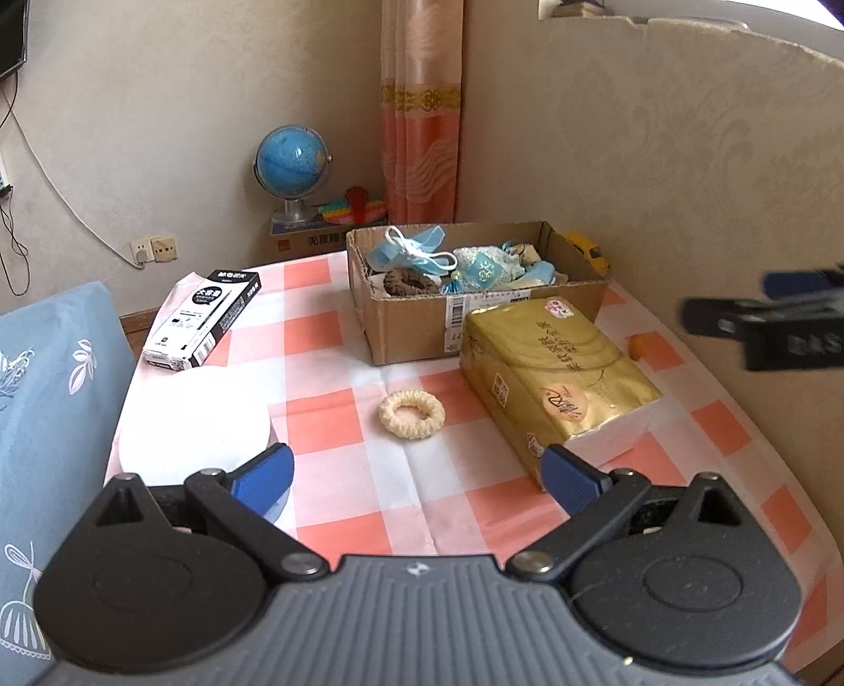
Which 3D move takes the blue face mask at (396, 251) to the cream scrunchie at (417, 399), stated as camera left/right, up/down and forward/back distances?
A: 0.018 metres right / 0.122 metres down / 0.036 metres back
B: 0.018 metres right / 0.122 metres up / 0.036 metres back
A
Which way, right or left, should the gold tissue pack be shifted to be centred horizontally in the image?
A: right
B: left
B
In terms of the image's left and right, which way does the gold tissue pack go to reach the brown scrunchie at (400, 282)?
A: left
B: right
A
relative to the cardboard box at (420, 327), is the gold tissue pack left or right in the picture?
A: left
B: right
B
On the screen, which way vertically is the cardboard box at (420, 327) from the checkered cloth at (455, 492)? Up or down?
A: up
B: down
A
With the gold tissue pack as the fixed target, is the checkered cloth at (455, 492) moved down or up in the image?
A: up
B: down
A
